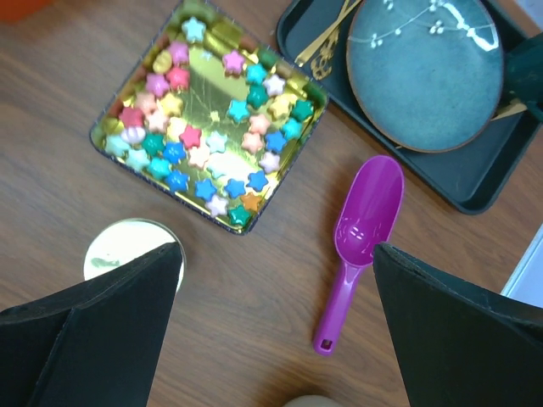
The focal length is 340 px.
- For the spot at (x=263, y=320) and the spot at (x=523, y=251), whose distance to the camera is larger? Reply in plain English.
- Comparing the spot at (x=263, y=320) with the spot at (x=523, y=251), the object at greater depth is the spot at (x=523, y=251).
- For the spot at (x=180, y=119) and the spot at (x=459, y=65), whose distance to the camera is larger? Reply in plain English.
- Comparing the spot at (x=180, y=119) with the spot at (x=459, y=65), the object at greater depth is the spot at (x=459, y=65).
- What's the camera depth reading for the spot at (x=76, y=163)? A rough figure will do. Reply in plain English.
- From the look of it, the spot at (x=76, y=163) is 33 centimeters from the camera.
